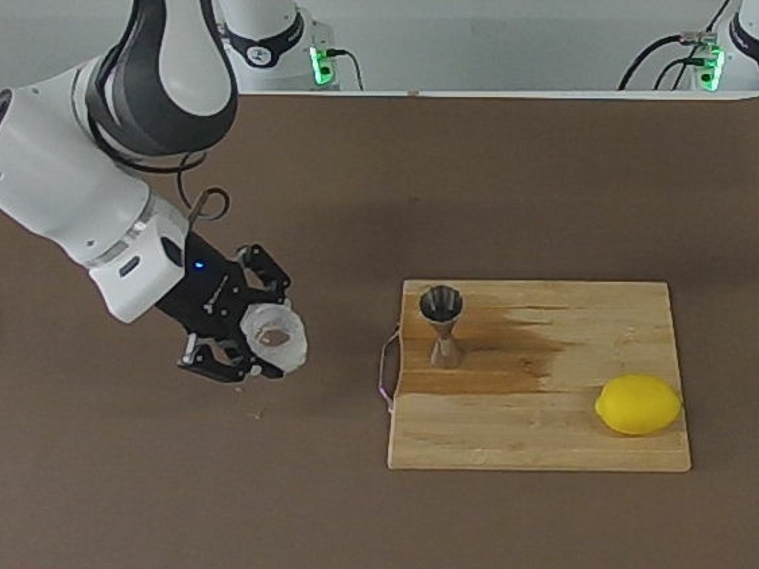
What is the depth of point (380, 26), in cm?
192.5
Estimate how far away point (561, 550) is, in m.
0.857
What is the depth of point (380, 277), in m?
1.056
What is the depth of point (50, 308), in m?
1.020
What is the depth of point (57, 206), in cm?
65.7
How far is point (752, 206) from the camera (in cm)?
113.2
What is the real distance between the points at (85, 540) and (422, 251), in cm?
49.5
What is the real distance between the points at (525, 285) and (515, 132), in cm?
27.7
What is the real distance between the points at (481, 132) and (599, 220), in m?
0.227
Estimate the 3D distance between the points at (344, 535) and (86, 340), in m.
0.407
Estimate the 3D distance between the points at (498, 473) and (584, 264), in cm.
30.3
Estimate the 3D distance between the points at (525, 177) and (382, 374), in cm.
35.9
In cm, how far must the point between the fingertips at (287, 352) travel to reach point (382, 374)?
13.7
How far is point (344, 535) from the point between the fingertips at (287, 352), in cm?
20.0
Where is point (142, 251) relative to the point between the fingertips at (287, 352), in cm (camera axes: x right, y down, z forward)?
-7.8, -10.6, -17.2
